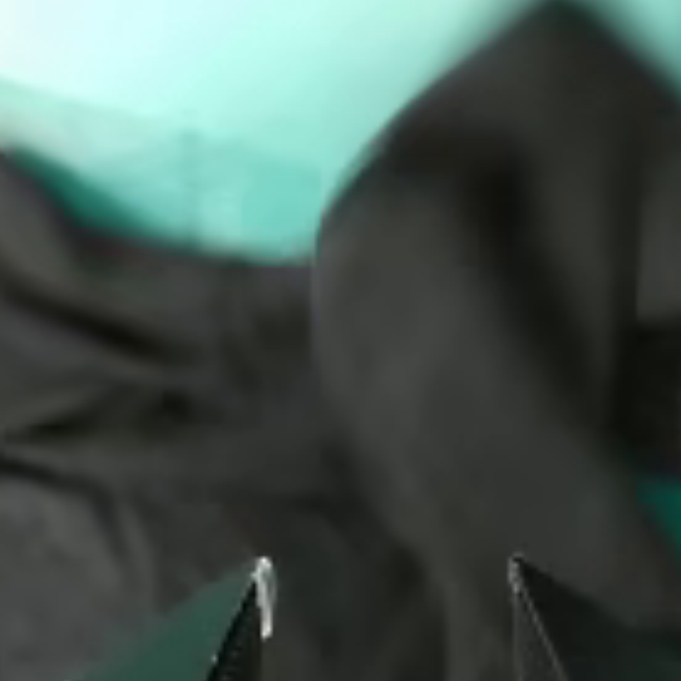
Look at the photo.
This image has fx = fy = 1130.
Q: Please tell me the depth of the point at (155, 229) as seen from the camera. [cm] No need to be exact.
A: Maybe 38 cm.
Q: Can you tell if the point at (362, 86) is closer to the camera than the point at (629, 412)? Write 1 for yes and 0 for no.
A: 0
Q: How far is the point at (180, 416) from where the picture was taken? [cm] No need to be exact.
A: 35 cm.
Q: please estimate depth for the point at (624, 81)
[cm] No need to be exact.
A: Close to 28 cm.
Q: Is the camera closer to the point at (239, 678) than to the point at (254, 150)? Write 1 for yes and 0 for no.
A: 1
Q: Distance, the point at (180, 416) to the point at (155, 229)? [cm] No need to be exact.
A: 7 cm or so.
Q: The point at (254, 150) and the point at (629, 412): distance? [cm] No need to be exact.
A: Around 15 cm.
